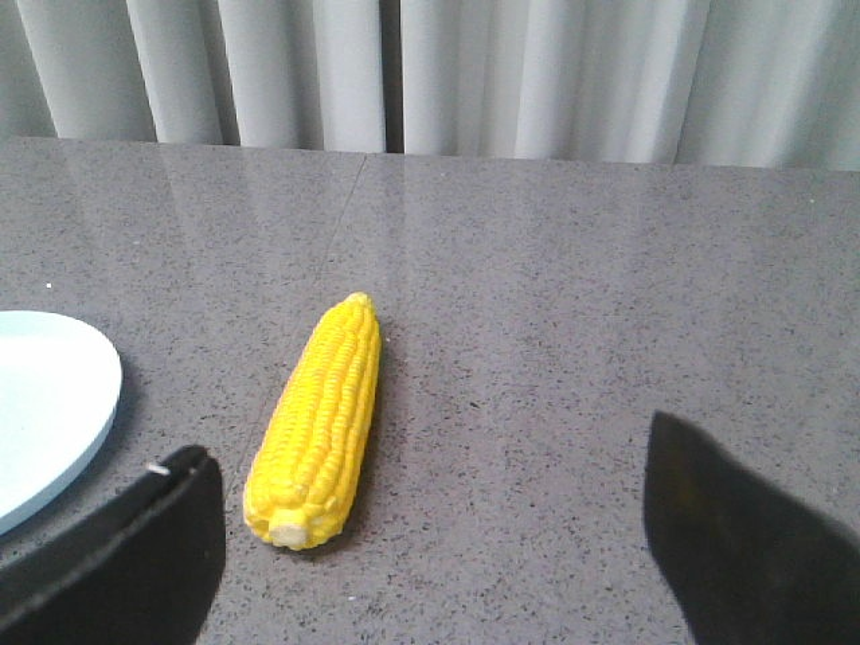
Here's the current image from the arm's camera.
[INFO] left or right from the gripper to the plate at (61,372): left
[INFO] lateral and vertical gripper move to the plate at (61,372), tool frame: left 22.5 centimeters; down 10.8 centimeters
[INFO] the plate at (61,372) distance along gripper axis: 26.4 centimeters
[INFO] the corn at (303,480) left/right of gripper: left
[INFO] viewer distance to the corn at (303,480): 28.9 centimeters
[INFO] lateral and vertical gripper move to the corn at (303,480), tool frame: left 5.8 centimeters; down 10.1 centimeters
